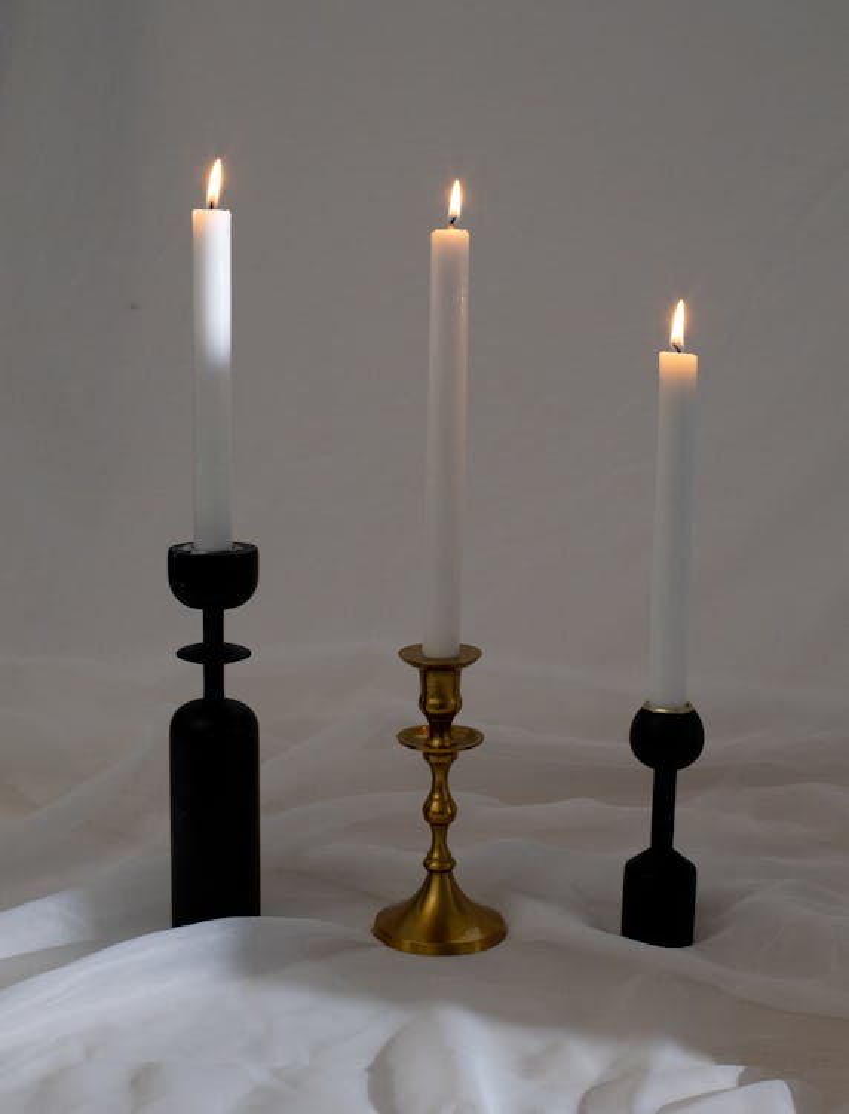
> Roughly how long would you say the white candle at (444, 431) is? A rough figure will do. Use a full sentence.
At full length, the white candle at (444, 431) measures close to 0.3 m.
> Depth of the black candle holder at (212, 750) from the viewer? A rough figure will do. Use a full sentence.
The estimated depth of the black candle holder at (212, 750) from the camera is 1.6 m.
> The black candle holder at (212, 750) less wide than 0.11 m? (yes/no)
Yes.
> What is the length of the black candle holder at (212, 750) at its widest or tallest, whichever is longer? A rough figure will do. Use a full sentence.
The overall length of the black candle holder at (212, 750) works out to 0.2 m.
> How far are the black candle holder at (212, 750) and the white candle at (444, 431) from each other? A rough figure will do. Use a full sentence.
The distance separating the black candle holder at (212, 750) and the white candle at (444, 431) is roughly 0.2 m.
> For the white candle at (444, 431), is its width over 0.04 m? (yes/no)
No.
